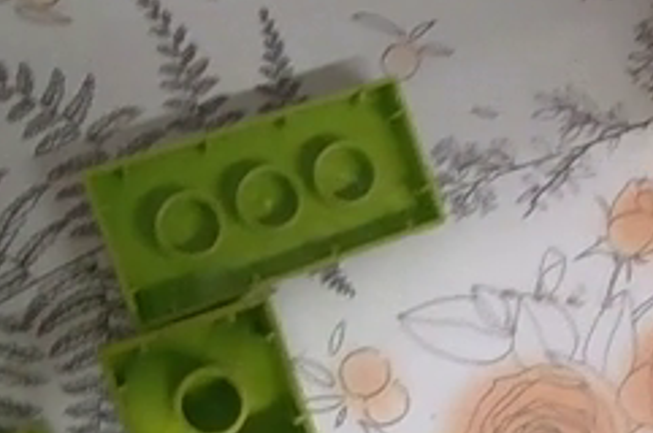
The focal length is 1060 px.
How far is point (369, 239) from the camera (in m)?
0.21
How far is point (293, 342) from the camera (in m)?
0.22
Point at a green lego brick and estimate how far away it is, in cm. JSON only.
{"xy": [218, 215], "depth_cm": 20.1}
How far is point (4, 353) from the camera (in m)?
0.20
